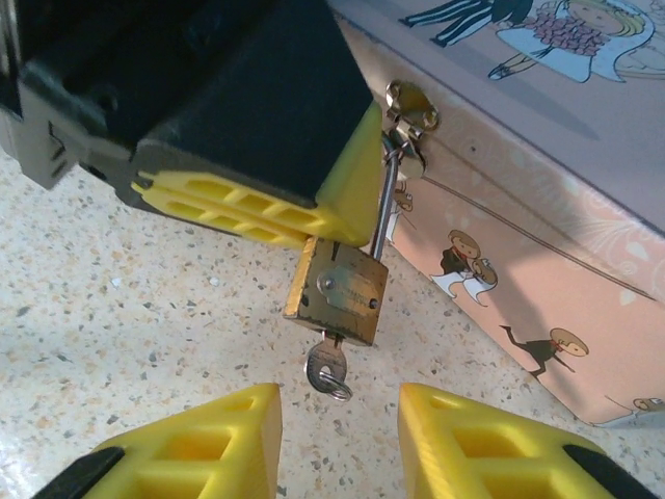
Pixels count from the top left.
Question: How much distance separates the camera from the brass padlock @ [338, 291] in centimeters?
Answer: 11.6

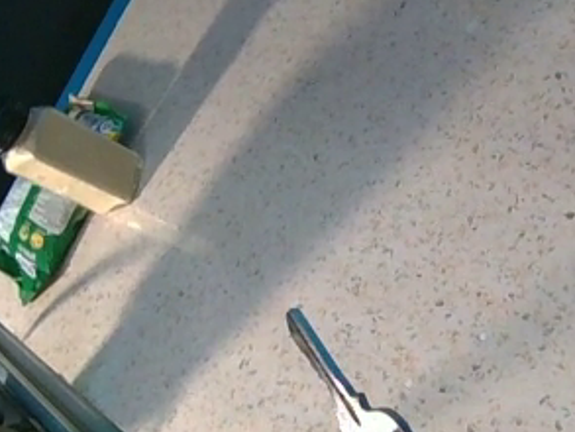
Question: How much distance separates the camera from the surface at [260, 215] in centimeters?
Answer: 46.9

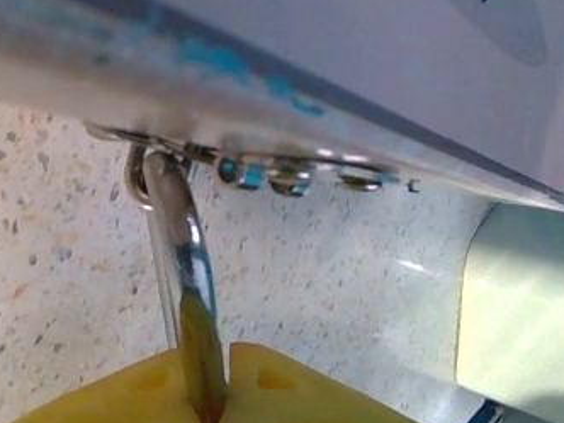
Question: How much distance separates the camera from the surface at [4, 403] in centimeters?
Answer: 13.6

